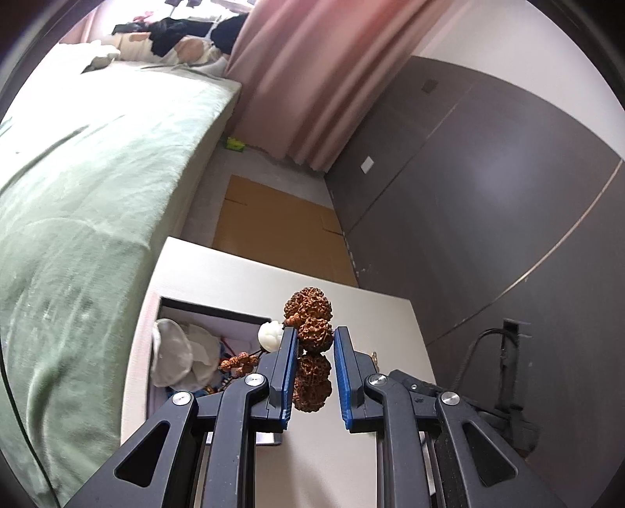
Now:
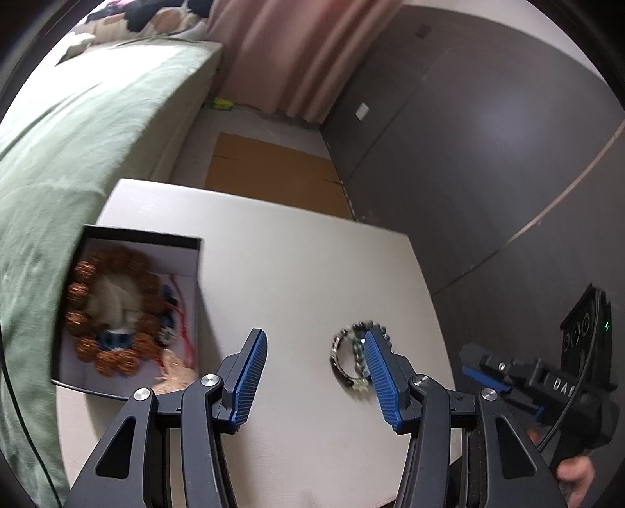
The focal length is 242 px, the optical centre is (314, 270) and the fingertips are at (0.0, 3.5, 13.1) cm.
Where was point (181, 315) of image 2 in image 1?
[238, 371]
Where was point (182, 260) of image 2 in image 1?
[234, 328]
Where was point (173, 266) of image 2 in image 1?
[223, 331]
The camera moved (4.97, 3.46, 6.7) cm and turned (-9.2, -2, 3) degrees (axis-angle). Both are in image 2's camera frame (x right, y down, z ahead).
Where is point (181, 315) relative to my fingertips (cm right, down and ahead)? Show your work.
Match in image 1: (238, 371)
Lens distortion: too large to triangulate
Estimated depth ≈ 17.3 cm
Right of the camera ≈ -10.9 cm
Down from the camera ≈ 3.7 cm
From the fingertips = (right, down, depth) − fingertips = (-10.9, 3.7, 17.3) − (0.0, 3.5, 13.1) = (-10.9, 0.2, 4.2) cm
Is that point where the fingertips would close? no
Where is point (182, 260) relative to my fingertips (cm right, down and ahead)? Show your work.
Match in image 1: (234, 328)
Lens distortion: too large to triangulate
Estimated depth ≈ 17.4 cm
Right of the camera ≈ -10.7 cm
Down from the camera ≈ -0.9 cm
From the fingertips = (right, down, depth) − fingertips = (-10.7, -0.9, 17.4) − (0.0, 3.5, 13.1) = (-10.7, -4.4, 4.3) cm
Is that point where the fingertips would close? no
